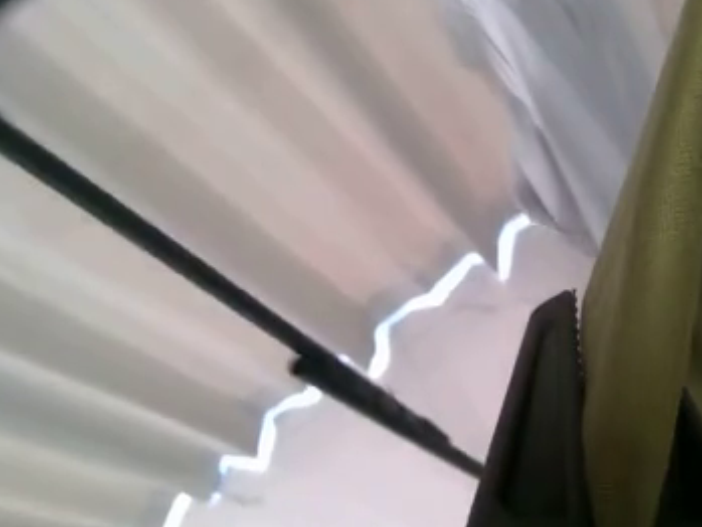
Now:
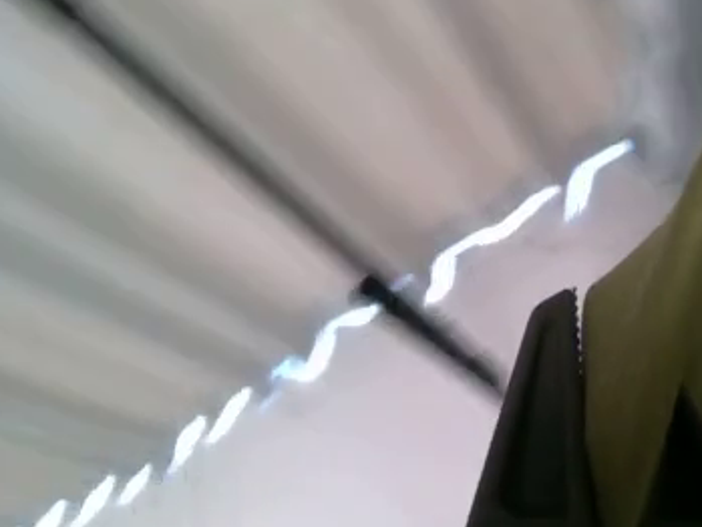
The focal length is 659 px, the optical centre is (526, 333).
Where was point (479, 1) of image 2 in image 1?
[390, 83]
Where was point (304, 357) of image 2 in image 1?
[253, 445]
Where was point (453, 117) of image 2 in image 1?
[377, 193]
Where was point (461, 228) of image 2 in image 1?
[394, 299]
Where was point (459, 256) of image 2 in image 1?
[395, 327]
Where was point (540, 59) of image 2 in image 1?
[454, 131]
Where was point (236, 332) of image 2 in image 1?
[177, 429]
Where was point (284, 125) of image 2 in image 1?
[210, 217]
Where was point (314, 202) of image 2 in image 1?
[247, 289]
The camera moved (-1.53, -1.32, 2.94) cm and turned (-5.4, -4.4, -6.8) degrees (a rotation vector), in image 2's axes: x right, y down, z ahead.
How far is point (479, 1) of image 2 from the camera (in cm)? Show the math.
In image 1: (390, 83)
Lens distortion: small
Without the rotation = (390, 83) rotated by (5.4, 4.4, 6.8) degrees = (472, 1)
Shift in x = 472 − 479 = -7 px, too small to triangulate
Depth by eye ≈ 121.0 cm
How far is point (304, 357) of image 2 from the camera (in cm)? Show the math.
In image 1: (253, 445)
Lens distortion: small
Without the rotation = (253, 445) rotated by (5.4, 4.4, 6.8) degrees = (305, 351)
Shift in y = 351 − 357 = -6 px, too small to triangulate
Depth by eye ≈ 173.5 cm
